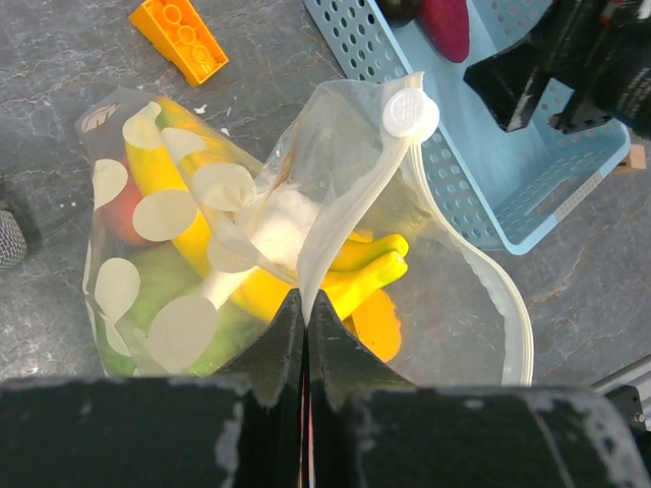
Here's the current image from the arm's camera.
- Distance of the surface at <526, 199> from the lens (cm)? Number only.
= 44.3
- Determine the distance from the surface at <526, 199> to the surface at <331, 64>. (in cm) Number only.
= 23.3
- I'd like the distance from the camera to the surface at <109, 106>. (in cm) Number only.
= 30.7
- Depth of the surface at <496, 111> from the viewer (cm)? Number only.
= 34.8
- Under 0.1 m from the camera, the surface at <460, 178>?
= no
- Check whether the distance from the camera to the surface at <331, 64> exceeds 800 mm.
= no
